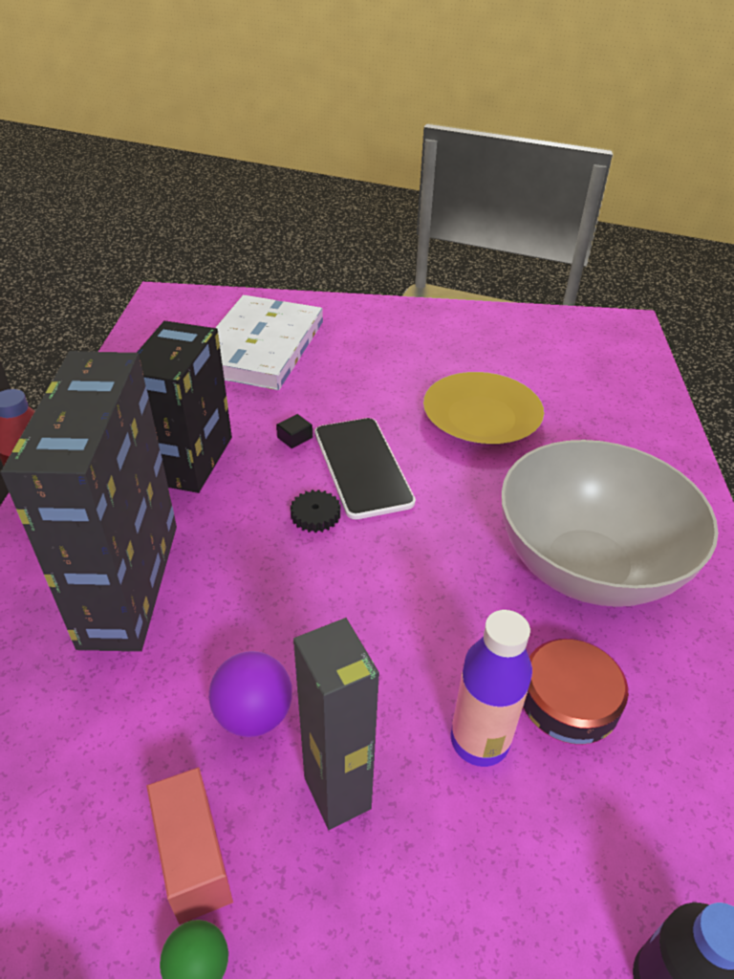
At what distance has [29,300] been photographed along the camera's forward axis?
107.93 inches

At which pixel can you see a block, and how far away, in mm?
(294, 430), 864 mm

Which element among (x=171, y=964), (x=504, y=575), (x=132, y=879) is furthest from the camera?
(x=504, y=575)

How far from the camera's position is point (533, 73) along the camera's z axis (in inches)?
122.02

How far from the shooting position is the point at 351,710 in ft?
1.481

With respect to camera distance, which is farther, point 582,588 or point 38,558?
point 582,588

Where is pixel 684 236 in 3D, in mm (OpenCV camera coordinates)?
(1407, -1119, 3274)

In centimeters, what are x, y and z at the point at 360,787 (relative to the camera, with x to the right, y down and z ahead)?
(-0.4, 21.3, 52.9)

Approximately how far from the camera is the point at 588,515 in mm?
790

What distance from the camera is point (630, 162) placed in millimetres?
3176

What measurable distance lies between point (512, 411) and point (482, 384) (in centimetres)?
5.8

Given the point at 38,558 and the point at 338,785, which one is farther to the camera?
the point at 38,558

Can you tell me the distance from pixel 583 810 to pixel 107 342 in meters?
0.841

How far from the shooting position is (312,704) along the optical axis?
18.23 inches

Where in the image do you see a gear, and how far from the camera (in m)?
(315, 511), 0.782 m

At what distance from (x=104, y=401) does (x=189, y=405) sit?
6.82 inches

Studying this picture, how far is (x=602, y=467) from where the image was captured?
2.573 feet

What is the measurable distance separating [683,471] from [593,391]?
17.3 cm

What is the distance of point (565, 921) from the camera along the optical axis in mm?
510
